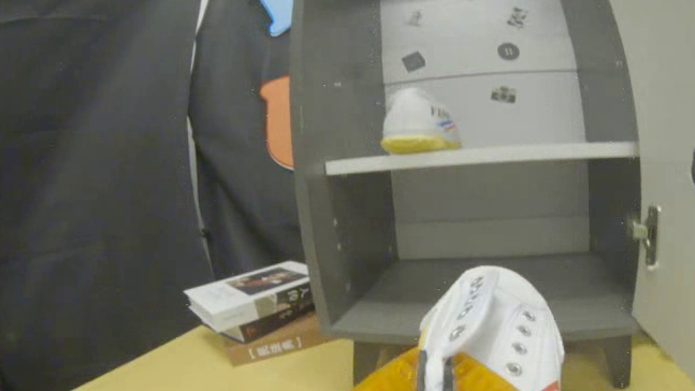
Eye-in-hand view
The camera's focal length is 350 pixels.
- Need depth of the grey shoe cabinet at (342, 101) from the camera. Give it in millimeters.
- 445 mm
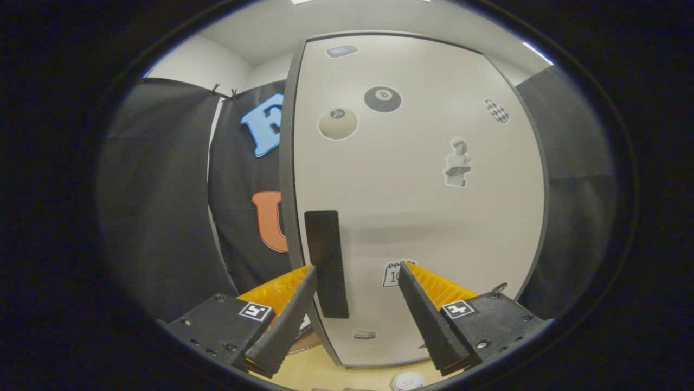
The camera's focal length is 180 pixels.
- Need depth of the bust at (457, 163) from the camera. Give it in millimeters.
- 160 mm
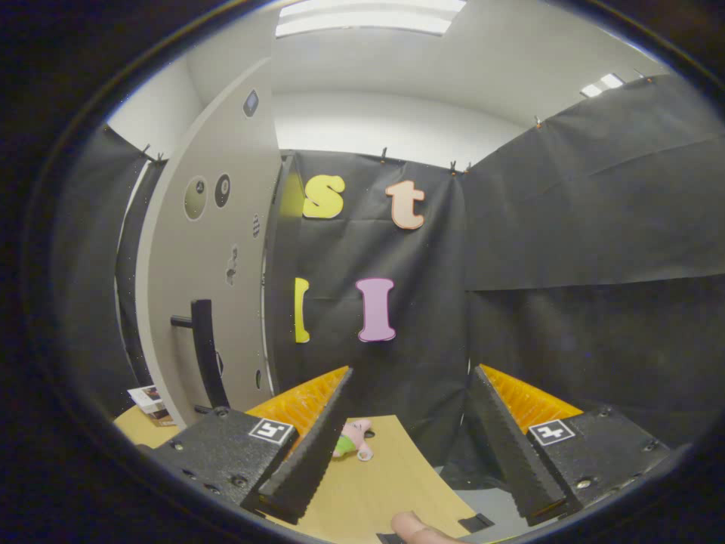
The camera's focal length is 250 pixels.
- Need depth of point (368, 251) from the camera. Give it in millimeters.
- 1010 mm
